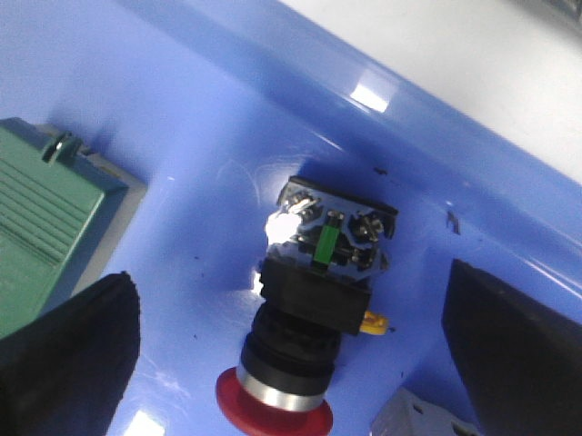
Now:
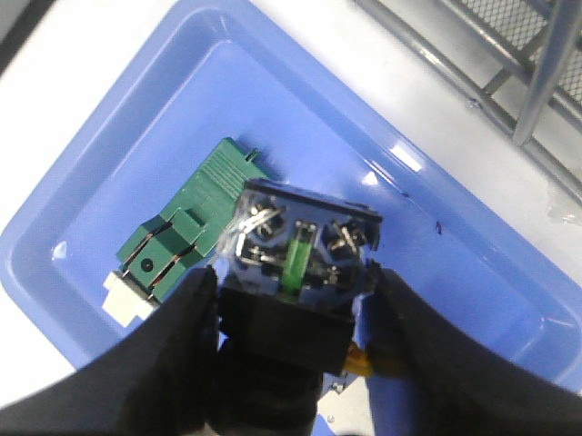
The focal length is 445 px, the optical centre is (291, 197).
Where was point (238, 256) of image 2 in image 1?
moved
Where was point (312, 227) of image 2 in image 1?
moved
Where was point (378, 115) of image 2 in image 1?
[296, 15]
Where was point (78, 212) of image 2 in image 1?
out of view
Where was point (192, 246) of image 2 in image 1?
out of view
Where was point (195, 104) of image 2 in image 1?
out of view
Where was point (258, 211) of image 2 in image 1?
moved
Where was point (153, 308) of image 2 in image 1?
out of view
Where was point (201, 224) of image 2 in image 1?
out of view
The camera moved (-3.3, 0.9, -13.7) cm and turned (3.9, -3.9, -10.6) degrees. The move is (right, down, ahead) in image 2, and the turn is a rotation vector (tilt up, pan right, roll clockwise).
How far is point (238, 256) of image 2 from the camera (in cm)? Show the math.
Match in image 1: it moved, so can't triangulate
Depth by eye: about 11.0 cm
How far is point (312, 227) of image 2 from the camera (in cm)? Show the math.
Match in image 1: it moved, so can't triangulate
Depth by eye: about 10.9 cm
